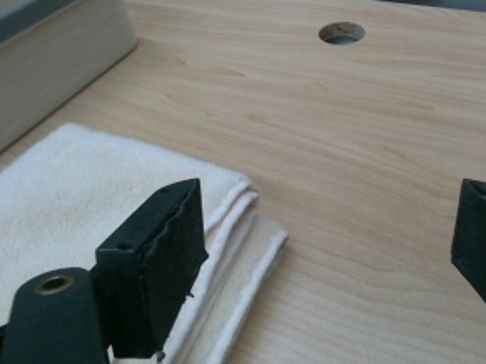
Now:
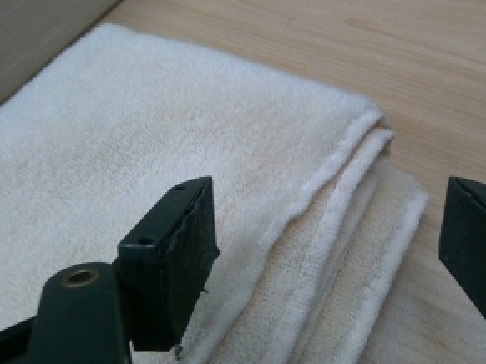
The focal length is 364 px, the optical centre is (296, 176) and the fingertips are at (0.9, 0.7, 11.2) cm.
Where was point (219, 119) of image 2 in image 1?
[149, 189]
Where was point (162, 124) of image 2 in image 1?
[110, 192]
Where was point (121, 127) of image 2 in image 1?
[80, 195]
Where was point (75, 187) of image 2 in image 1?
[46, 236]
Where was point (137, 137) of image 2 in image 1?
[92, 202]
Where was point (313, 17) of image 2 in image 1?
[225, 113]
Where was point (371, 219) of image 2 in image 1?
[246, 248]
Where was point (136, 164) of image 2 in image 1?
[90, 219]
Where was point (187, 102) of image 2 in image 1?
[127, 178]
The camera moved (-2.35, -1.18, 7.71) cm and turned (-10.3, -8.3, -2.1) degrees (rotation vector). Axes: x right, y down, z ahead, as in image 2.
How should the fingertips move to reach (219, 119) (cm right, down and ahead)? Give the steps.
In image 1: (149, 189)
Lens distortion: small, but the parallax is too slight for a reliable depth
Estimated depth ~ 12.8 cm
Right of the camera = (x - centre x) * depth / focal length = (219 - 296) * 12.8 / 364 = -2.7 cm
Down from the camera = (y - centre y) * depth / focal length = (119 - 176) * 12.8 / 364 = -2.0 cm
Offset = (right, down, depth) - fingertips = (-2.7, -2.0, 12.8) - (0.9, 0.7, 11.2) = (-3.6, -2.7, 1.6) cm
Would the fingertips close on that exact spot? no
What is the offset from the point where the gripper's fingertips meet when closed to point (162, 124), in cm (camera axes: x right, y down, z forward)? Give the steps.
In image 1: (110, 192)
Lens distortion: small, but the parallax is too slight for a reliable depth
Estimated depth ~ 13.0 cm
Right of the camera = (x - centre x) * depth / focal length = (162 - 296) * 13.0 / 364 = -4.8 cm
Down from the camera = (y - centre y) * depth / focal length = (124 - 176) * 13.0 / 364 = -1.9 cm
Offset = (right, down, depth) - fingertips = (-4.8, -1.9, 13.0) - (0.9, 0.7, 11.2) = (-5.7, -2.6, 1.8) cm
Would the fingertips close on that exact spot? no
